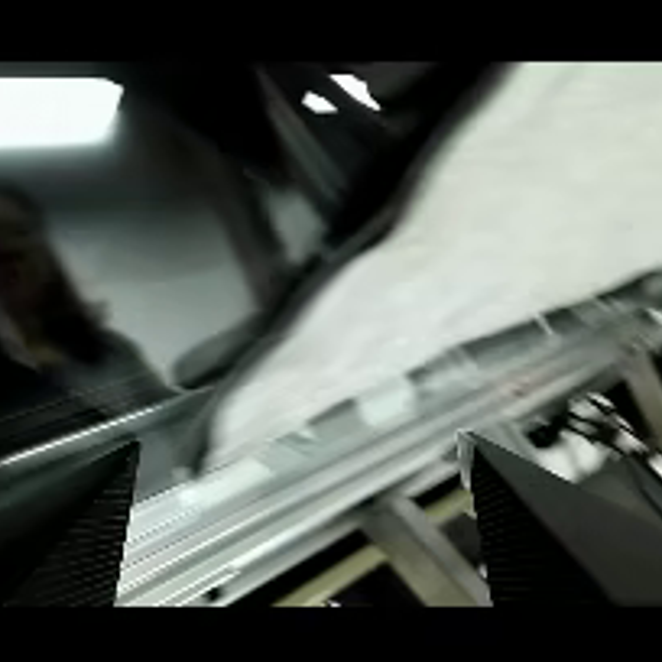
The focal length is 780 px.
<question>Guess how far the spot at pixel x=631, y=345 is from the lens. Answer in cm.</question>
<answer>I'd say 59.2 cm.</answer>
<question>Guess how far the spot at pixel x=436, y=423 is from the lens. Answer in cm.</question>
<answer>I'd say 44.1 cm.</answer>
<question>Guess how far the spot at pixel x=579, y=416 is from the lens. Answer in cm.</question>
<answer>I'd say 77.8 cm.</answer>
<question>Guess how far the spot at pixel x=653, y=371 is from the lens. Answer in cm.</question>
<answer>I'd say 58.7 cm.</answer>
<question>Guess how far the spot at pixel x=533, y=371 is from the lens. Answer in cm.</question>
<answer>I'd say 48.7 cm.</answer>
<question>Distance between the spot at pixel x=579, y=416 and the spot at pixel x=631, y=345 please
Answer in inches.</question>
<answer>It comes to 7.9 in.</answer>
